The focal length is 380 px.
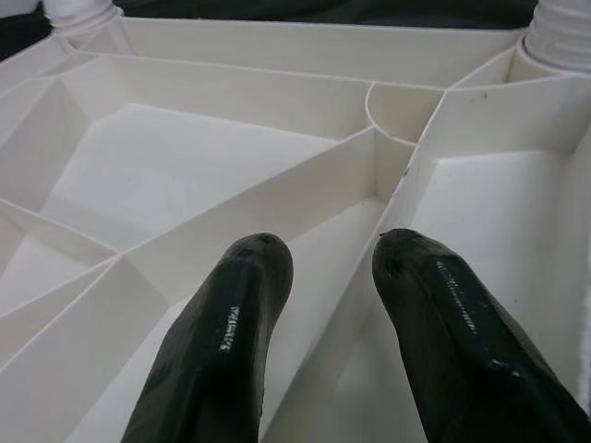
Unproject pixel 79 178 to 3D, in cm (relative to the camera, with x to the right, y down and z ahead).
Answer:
(-12.6, -2.4, 21.2)

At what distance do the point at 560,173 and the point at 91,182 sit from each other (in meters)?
0.223

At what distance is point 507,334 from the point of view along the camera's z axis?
0.059 m

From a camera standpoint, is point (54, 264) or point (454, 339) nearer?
point (454, 339)

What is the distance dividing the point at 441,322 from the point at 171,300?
10.3 cm

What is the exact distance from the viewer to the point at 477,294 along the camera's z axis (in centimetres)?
6.5

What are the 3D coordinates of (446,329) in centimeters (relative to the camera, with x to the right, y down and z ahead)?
(2.4, 1.8, 6.2)

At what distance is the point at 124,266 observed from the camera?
0.126m

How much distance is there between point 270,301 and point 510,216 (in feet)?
0.328

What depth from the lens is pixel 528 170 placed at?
5.74 inches

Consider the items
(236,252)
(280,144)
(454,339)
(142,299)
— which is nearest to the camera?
(454,339)

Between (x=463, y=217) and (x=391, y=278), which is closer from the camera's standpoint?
(x=391, y=278)

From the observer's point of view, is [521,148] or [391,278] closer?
[391,278]

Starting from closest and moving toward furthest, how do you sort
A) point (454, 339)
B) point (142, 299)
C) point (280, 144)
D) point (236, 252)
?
1. point (454, 339)
2. point (236, 252)
3. point (142, 299)
4. point (280, 144)

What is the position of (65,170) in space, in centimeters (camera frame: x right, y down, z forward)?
(-14.0, -2.9, 22.0)

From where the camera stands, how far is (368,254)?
0.373ft

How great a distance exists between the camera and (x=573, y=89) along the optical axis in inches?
5.20

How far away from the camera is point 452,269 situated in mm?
69

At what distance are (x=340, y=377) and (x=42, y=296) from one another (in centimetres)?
10.1

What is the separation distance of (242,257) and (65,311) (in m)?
0.072

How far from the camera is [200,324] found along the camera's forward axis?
2.42 inches

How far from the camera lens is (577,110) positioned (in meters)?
0.136

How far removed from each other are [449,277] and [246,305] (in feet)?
0.120
